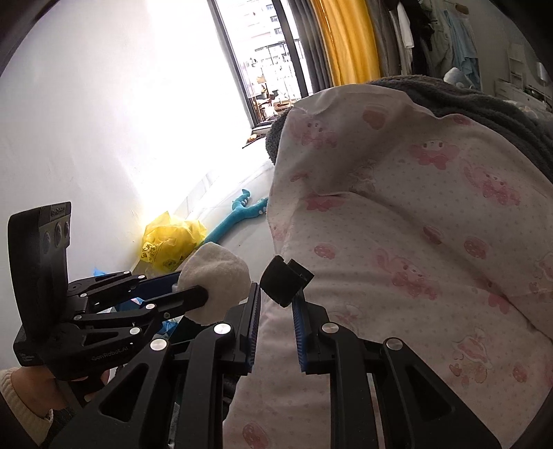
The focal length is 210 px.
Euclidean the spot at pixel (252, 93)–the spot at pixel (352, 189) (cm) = 221
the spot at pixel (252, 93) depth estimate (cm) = 192
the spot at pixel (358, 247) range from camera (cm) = 22
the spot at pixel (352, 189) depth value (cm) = 28
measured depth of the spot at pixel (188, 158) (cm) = 125
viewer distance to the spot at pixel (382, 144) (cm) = 23
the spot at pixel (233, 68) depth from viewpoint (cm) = 163
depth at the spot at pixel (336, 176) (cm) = 28
